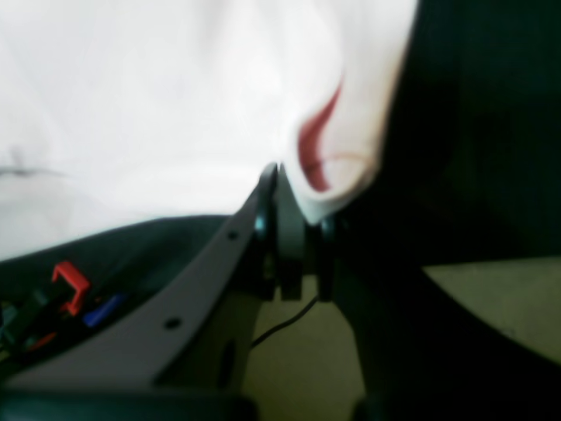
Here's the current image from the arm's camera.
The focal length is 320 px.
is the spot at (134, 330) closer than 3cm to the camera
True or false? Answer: false
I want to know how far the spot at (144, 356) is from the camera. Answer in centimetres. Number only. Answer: 5.2
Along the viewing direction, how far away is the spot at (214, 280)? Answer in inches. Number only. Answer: 2.7
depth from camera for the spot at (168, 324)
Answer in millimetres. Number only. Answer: 60
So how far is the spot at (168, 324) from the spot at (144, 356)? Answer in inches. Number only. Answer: 0.3
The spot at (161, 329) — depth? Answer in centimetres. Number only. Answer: 5.8
